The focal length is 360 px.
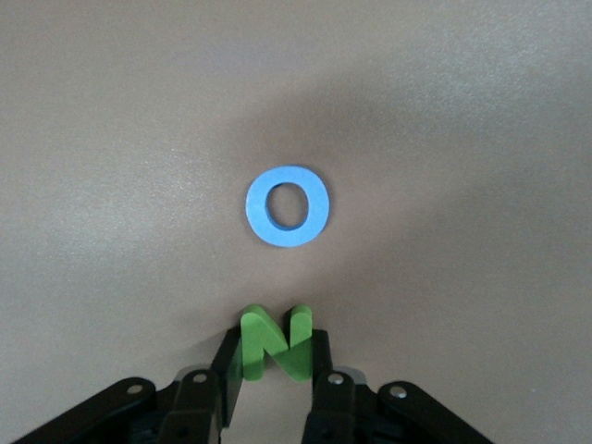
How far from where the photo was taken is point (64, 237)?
0.150m

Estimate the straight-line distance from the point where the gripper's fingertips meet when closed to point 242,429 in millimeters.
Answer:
36

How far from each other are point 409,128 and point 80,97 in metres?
0.131

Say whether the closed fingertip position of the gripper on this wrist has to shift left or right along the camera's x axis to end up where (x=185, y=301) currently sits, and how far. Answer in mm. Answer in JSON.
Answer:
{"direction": "left", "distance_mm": 39}

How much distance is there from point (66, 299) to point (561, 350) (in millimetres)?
221

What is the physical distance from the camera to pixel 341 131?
144mm

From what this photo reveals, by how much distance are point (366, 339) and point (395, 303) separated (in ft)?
0.068

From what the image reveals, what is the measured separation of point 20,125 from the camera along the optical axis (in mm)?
142

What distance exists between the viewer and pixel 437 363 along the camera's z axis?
160mm

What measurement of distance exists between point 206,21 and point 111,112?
0.052 meters

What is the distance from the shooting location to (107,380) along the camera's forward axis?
161mm

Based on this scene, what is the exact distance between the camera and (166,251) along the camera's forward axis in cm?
15.1

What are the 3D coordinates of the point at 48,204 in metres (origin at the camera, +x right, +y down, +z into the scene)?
(-0.104, -0.009, 0.148)

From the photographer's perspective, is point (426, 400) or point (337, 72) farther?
point (337, 72)

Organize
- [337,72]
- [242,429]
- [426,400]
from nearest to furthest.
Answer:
[426,400] → [337,72] → [242,429]

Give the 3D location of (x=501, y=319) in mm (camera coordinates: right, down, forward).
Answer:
(90, 41, 157)

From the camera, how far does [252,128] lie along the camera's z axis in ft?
0.469

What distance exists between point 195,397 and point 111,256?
0.252 ft

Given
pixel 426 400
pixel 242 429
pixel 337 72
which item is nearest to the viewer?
pixel 426 400

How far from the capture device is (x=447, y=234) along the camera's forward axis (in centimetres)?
15.1

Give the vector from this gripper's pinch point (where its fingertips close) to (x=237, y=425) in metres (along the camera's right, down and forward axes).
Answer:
(-0.018, 0.030, 0.000)

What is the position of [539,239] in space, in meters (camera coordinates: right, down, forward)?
(0.102, 0.006, 0.151)

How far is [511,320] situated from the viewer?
0.516 ft

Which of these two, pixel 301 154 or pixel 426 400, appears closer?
pixel 426 400

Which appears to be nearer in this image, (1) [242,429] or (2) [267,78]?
(2) [267,78]

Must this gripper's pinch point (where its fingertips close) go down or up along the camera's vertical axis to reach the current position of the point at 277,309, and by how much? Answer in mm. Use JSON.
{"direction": "up", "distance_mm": 26}

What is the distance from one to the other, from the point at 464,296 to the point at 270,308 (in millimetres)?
85
